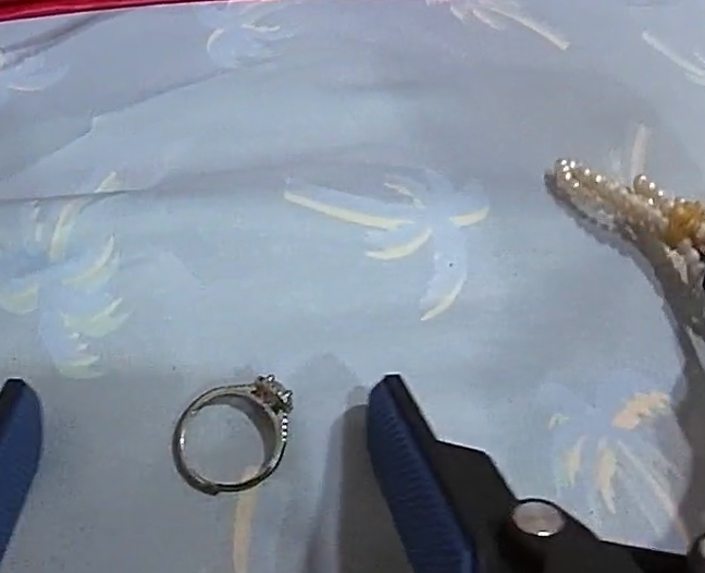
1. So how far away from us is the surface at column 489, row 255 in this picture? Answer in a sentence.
By my estimate, the surface at column 489, row 255 is 16.1 cm from the camera.
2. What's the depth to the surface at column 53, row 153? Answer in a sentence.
Measured from the camera, the surface at column 53, row 153 is 15.1 cm away.
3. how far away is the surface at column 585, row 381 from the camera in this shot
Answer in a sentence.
The distance between the camera and the surface at column 585, row 381 comes out to 14.9 cm.
